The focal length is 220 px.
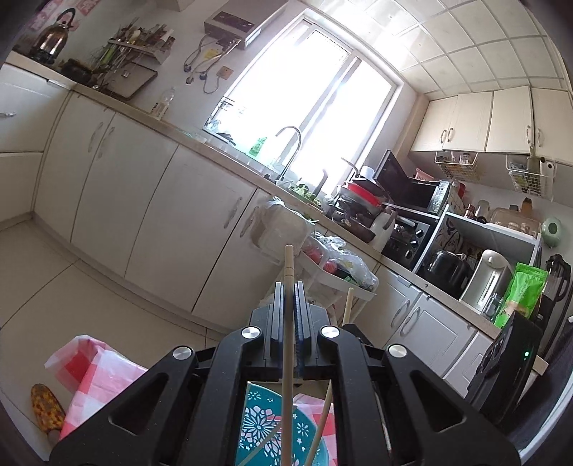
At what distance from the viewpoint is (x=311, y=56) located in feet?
4.303

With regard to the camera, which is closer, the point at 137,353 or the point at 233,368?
the point at 233,368

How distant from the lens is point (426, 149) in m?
1.317

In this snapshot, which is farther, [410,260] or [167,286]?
[410,260]

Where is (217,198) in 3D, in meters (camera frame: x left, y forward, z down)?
(0.267, 0.834, -0.137)

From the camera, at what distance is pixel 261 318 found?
92mm

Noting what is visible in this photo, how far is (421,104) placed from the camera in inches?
56.33

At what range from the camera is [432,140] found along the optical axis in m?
1.281

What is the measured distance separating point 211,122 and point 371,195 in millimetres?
1089

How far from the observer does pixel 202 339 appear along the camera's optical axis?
917 millimetres

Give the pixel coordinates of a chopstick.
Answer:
(288, 272)

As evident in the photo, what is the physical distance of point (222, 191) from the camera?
2.735 feet

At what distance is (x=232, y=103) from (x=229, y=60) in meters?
0.321

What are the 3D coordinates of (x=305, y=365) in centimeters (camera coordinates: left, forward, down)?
(-0.7, 6.6, 4.5)

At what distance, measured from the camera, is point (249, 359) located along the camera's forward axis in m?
0.069

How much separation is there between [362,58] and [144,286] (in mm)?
2261

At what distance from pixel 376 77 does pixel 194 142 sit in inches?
66.90

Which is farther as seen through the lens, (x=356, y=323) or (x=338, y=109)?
(x=338, y=109)
